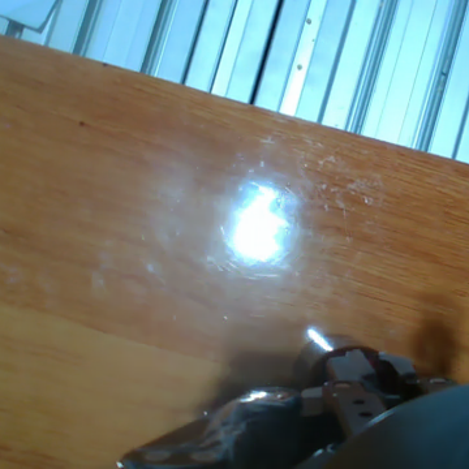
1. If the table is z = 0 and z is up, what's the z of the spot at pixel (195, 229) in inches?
The spot at pixel (195, 229) is 0.0 in above the table.
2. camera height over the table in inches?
The camera is 14.6 in above the table.
